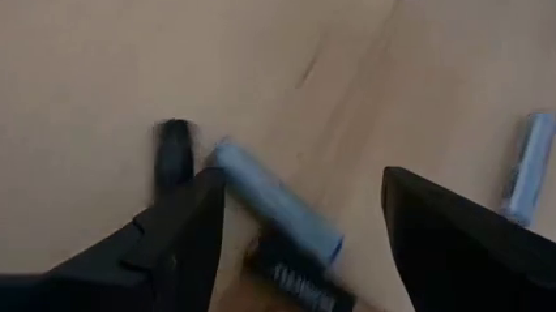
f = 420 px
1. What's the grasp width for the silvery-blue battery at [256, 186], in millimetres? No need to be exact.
10 millimetres
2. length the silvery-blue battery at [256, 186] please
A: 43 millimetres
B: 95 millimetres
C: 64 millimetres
A
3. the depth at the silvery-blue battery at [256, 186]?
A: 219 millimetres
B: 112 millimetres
B
